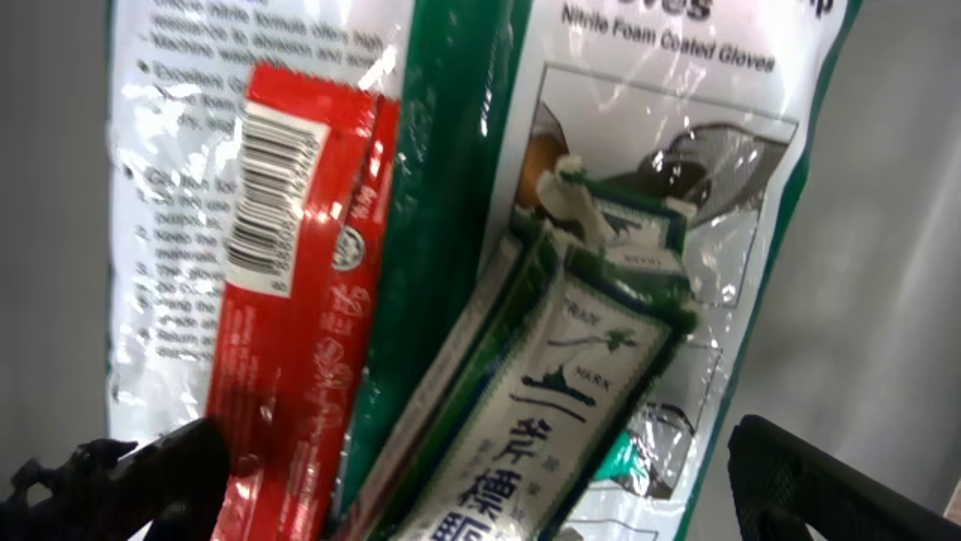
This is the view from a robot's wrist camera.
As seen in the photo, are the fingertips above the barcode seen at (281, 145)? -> No
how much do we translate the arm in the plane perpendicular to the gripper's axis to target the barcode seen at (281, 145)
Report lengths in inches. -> 1.4 inches to the left, then 2.1 inches up
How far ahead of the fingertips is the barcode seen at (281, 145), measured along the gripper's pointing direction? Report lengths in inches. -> Roughly 0.6 inches
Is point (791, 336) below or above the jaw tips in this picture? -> Above
